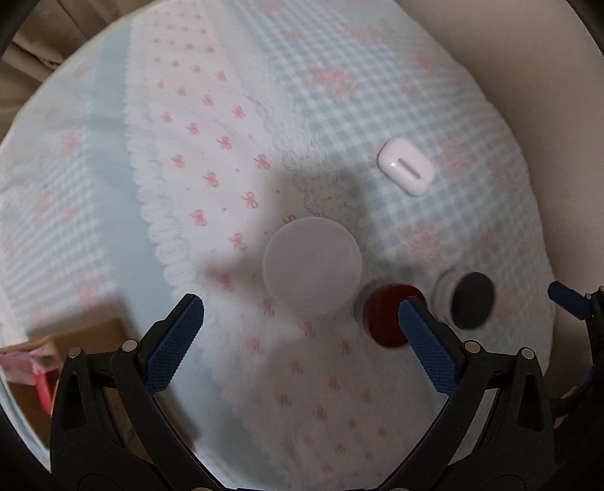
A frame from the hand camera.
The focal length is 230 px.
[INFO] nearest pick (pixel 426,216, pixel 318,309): Pixel 318,309.
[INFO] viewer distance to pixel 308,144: 20.0 centimeters.
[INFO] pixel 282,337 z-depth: 18.1 centimeters.
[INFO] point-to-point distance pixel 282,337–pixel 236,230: 9.8 centimeters.
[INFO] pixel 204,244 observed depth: 18.4 centimeters.
